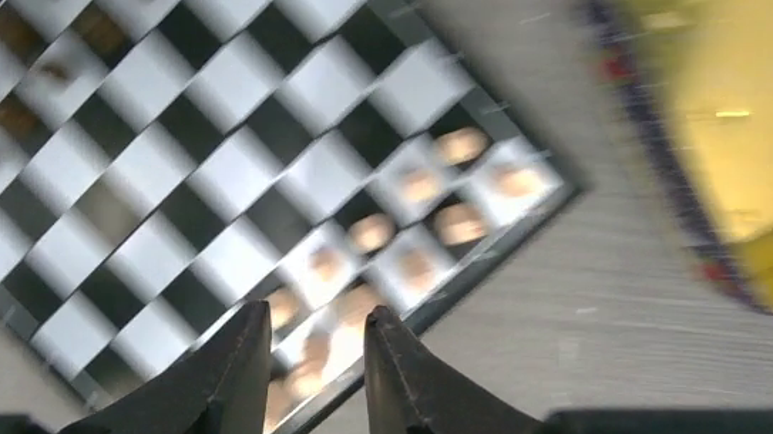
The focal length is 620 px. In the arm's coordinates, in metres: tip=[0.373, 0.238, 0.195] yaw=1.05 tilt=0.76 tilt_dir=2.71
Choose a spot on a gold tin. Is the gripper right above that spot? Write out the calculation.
Gold tin: at (766, 22)
Spot straight below the gripper: (346, 242)
Gap right in the image ≈ 0.202 m
Gap up in the image ≈ 0.109 m
Image right, in the arm's axes = (cos(yaw), sin(yaw)) = (cos(1.05), sin(1.05)) = (0.498, 0.867)
Image up, in the arm's axes = (-sin(yaw), cos(yaw)) = (-0.867, 0.498)
Move = gap right * image right + gap up * image up = 0.202 * (0.498, 0.867) + 0.109 * (-0.867, 0.498) = (0.006, 0.229) m
New position = tip + move = (0.373, 0.238) + (0.006, 0.229) = (0.379, 0.467) m
Length of the move = sqrt(0.006^2 + 0.229^2) = 0.229 m
Lined up (within 0.02 m)? 0.229 >= 0.02, so no
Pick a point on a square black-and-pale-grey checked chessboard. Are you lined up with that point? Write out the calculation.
Square black-and-pale-grey checked chessboard: at (197, 135)
Spot straight below the gripper: (346, 242)
Gap right in the image ≈ -0.075 m
Gap up in the image ≈ 0.054 m
Image right, in the arm's axes = (cos(yaw), sin(yaw)) = (cos(1.05), sin(1.05)) = (0.498, 0.867)
Image up, in the arm's axes = (-sin(yaw), cos(yaw)) = (-0.867, 0.498)
Move = gap right * image right + gap up * image up = -0.075 * (0.498, 0.867) + 0.054 * (-0.867, 0.498) = (-0.084, -0.038) m
New position = tip + move = (0.373, 0.238) + (-0.084, -0.038) = (0.289, 0.200) m
Length of the move = sqrt((-0.084)^2 + (-0.038)^2) = 0.092 m
Lined up (within 0.02 m)? 0.092 >= 0.02, so no
